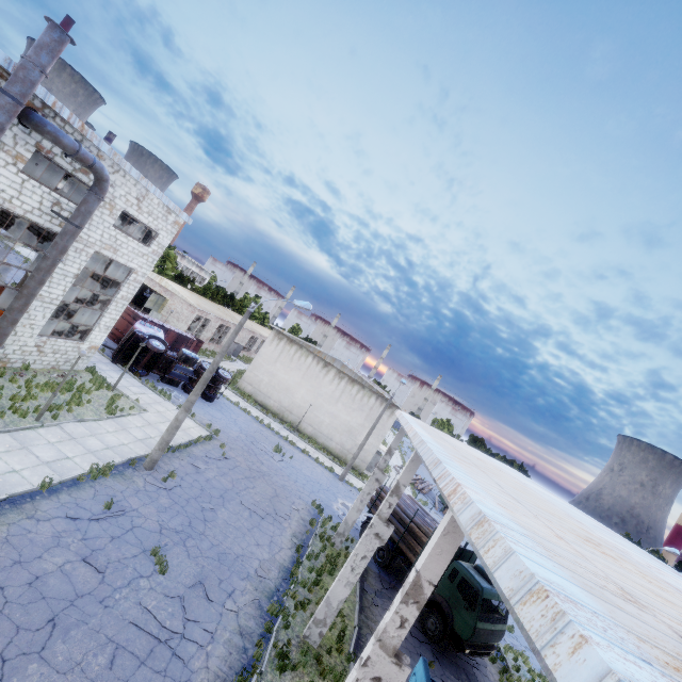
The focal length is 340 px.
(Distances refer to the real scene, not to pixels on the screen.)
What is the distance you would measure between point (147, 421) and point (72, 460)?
621 centimetres

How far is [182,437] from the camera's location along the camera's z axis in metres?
20.3

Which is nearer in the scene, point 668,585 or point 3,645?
point 668,585

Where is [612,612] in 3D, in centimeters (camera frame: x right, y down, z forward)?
(222, 222, 279)

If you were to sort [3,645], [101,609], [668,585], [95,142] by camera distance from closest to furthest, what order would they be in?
[668,585]
[3,645]
[101,609]
[95,142]

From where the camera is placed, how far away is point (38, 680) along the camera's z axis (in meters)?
7.04

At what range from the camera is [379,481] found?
62.2 feet

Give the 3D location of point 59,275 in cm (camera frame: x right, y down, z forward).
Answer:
(-1342, -312, 1623)

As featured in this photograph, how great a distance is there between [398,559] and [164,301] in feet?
119

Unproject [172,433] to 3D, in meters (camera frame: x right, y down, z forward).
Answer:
(-7.69, 4.20, 15.53)

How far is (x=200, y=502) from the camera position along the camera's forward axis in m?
15.6

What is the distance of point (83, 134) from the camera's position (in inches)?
540

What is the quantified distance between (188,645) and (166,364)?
20.2 metres

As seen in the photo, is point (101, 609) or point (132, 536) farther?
point (132, 536)

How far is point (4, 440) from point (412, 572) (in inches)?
578

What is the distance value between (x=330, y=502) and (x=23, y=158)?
24.3 metres

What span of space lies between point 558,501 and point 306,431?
88.5 ft

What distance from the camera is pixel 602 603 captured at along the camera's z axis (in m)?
2.89

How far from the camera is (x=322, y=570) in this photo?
614 inches

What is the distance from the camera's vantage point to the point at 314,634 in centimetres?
1190

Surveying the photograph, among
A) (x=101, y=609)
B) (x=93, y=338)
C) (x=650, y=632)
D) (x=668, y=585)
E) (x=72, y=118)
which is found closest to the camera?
(x=650, y=632)

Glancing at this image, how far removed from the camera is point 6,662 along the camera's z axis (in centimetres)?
701

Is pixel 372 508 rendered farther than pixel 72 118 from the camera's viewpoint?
Yes
